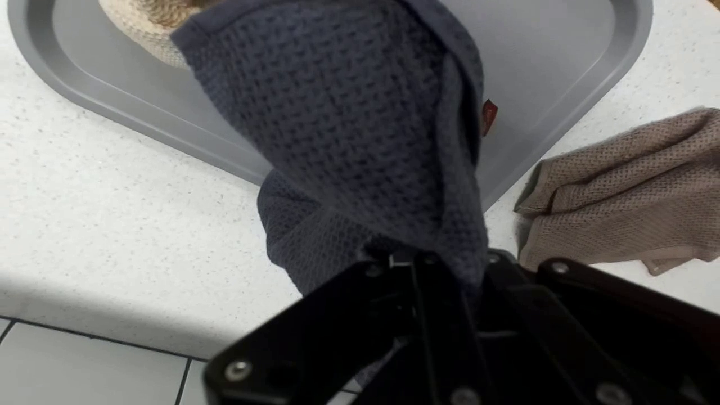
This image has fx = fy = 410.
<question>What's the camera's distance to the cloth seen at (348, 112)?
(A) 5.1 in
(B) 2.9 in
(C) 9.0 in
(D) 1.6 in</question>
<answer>A</answer>
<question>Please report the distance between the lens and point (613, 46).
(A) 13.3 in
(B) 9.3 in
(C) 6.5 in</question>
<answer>A</answer>
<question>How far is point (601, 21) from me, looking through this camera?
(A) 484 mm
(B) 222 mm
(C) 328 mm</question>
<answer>C</answer>
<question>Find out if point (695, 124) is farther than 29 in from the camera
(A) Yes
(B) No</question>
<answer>B</answer>
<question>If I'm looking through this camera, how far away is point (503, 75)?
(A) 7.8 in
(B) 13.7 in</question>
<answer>B</answer>
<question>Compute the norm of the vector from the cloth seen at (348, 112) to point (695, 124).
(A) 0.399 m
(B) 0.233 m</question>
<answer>A</answer>
